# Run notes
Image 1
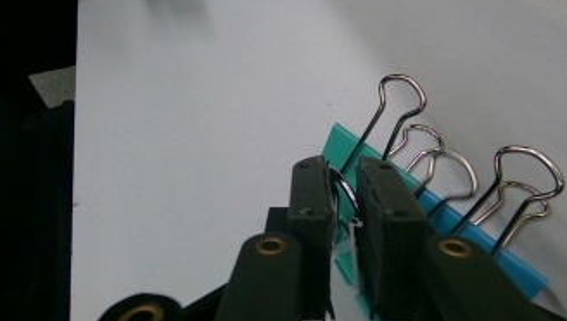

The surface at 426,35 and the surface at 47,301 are 24.7 cm apart.
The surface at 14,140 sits 27.8 cm from the camera.
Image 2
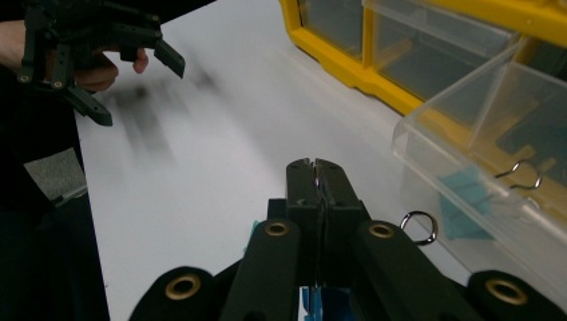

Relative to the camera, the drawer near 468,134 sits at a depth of 19.4 cm.
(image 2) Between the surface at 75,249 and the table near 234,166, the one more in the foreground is the table near 234,166.
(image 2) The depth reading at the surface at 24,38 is 26.8 cm.
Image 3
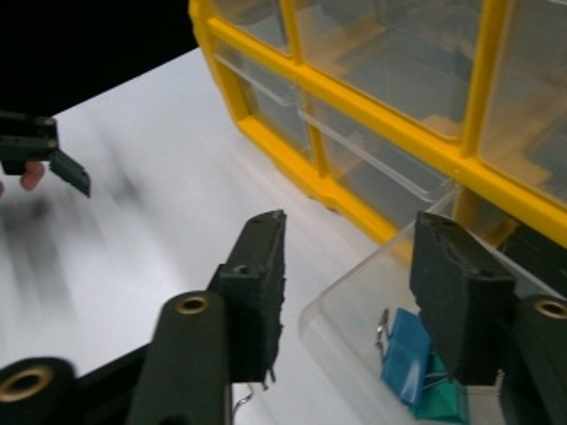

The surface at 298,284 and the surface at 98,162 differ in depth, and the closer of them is the surface at 298,284.
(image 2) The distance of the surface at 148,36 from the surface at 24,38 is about 10.6 cm.
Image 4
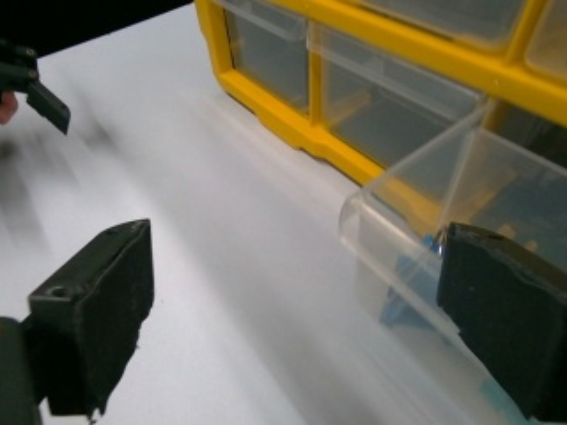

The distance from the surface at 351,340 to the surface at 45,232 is 23.2 cm.
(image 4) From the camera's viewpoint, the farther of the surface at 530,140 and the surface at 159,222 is the surface at 159,222.
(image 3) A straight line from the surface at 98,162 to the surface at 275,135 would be 20.6 cm long.
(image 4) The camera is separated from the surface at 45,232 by 27.7 cm.
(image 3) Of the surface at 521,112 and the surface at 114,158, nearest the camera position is the surface at 521,112.
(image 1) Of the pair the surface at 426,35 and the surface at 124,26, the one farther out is the surface at 124,26.
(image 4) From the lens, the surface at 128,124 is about 35.8 cm away.
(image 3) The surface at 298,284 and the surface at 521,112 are 18.7 cm apart.
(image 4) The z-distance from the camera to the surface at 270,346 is 21.5 cm.
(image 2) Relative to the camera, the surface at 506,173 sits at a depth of 19.4 cm.
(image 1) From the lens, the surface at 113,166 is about 19.2 cm away.
